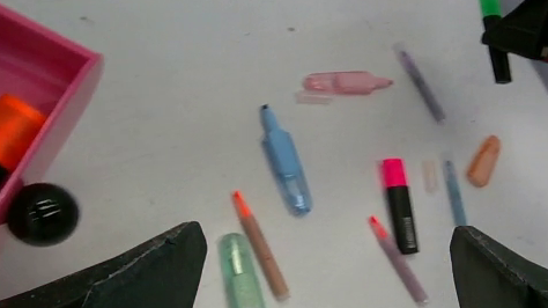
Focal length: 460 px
Distance of the thin purple pen seen at <398, 261> from the gripper fingertips? [centimetres] Roughly is fine. Answer in a sentence.
From the fingertips, the distance to the thin purple pen seen at <398, 261> comes to 33 cm.

Is the pink drawer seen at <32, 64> positioned less than 45 cm from the arm's fingertips? Reply YES or NO.
YES

Looking at the image, does the thin orange pen seen at <249, 222> sit to the right of the end effector? Reply YES or NO.
NO

How far must the end effector move forward until its tips are level with the thin orange pen seen at <249, 222>? [centimetres] Roughly is fine. Answer in a sentence.
Projected onto the approach axis, the distance from the fingertips to the thin orange pen seen at <249, 222> comes to 15 cm.

